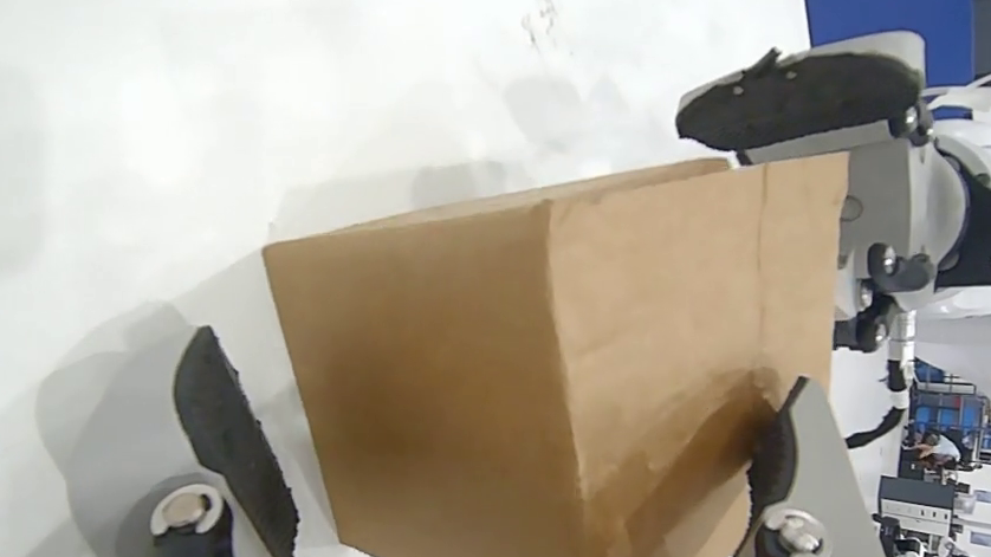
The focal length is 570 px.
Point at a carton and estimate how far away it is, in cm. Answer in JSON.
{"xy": [519, 384], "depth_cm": 8.8}
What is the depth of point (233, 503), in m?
0.085
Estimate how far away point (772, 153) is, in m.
0.195
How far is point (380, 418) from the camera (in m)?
0.118
